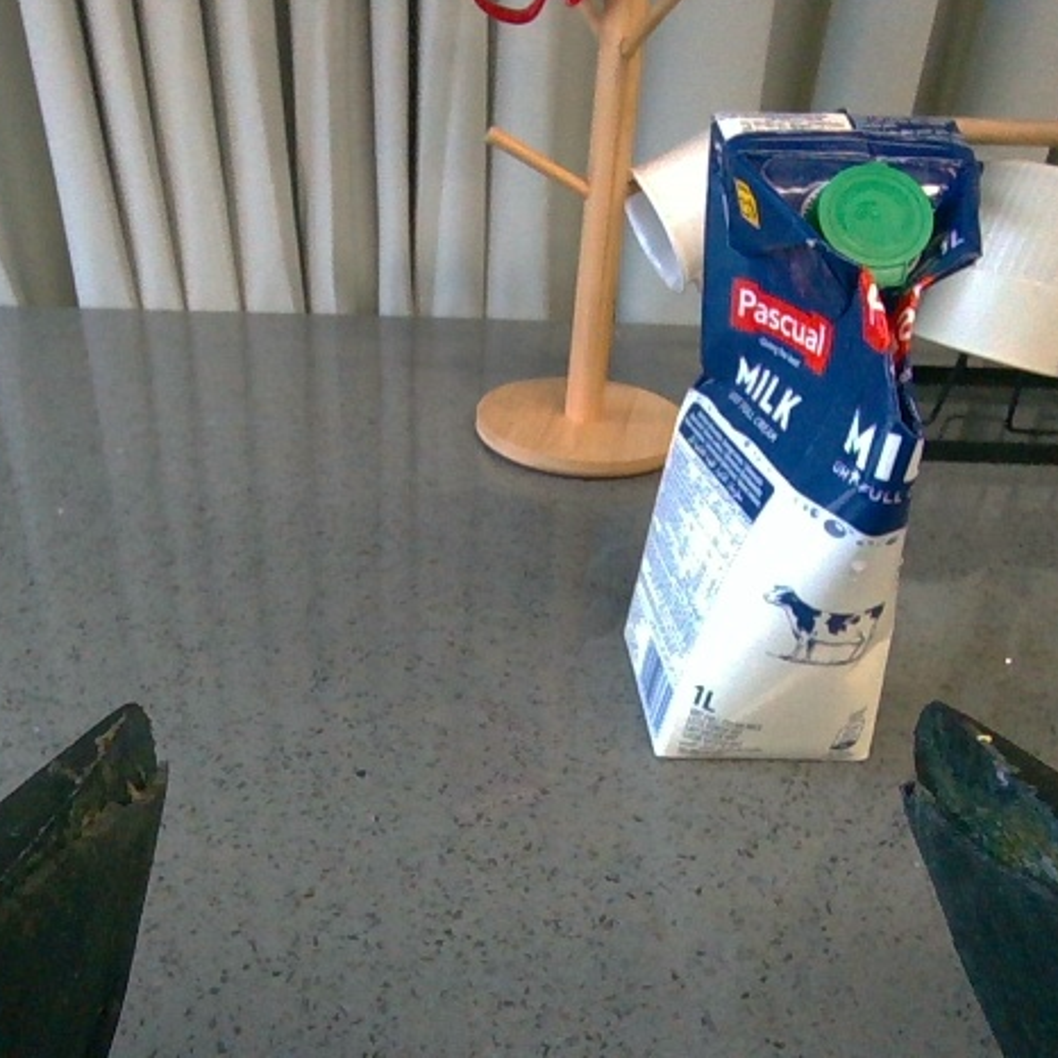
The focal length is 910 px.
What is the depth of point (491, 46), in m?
0.635
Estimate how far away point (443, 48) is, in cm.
62.8
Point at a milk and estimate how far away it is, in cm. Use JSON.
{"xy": [802, 446], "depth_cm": 25.0}
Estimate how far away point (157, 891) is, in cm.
25.4
